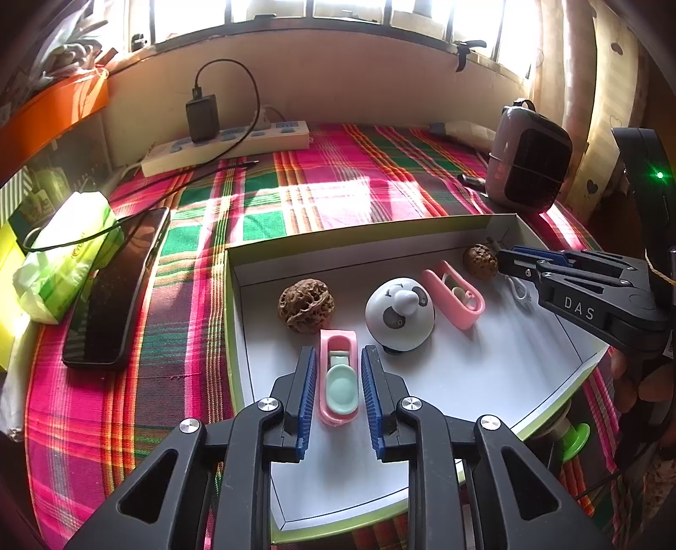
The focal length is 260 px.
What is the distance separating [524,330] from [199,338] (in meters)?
0.23

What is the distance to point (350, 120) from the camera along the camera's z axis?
42.6 centimetres

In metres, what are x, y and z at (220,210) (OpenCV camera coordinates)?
(-0.112, -0.074, 0.224)

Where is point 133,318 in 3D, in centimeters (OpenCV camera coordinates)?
(-14.0, 2.1, 13.7)

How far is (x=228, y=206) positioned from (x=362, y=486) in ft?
0.81

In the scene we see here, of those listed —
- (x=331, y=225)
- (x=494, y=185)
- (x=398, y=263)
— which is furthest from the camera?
(x=494, y=185)

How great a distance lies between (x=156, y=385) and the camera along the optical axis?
0.391 ft

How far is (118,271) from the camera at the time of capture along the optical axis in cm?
15.8

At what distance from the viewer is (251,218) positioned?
0.21 meters

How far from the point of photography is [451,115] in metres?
0.43

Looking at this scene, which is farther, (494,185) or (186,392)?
(494,185)

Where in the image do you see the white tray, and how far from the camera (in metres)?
(549, 372), 0.135 metres

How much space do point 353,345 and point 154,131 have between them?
0.50 m

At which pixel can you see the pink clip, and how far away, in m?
[338,381], 0.109 m

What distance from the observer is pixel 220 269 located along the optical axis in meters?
0.17

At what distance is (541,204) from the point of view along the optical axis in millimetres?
252

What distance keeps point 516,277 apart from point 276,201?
0.738 ft

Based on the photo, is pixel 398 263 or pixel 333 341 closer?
pixel 333 341

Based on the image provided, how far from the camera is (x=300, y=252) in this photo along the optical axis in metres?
0.16
